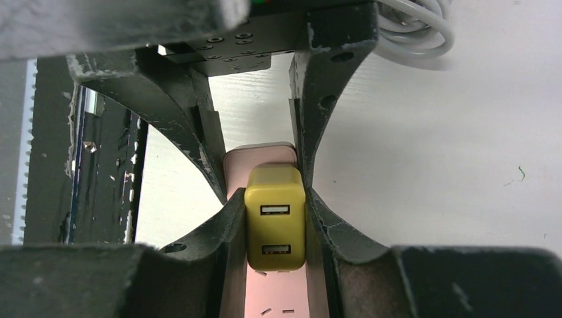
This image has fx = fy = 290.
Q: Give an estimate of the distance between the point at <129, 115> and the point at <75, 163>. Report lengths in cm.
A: Around 7.1 centimetres, point to point.
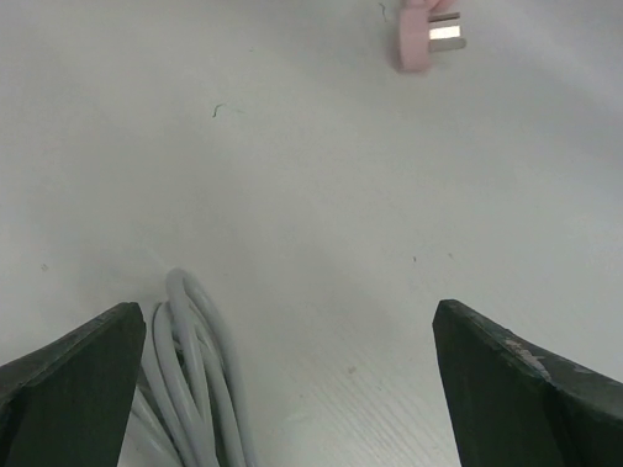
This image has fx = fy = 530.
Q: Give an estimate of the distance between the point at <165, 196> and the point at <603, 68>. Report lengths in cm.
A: Around 30.5 centimetres, point to point.
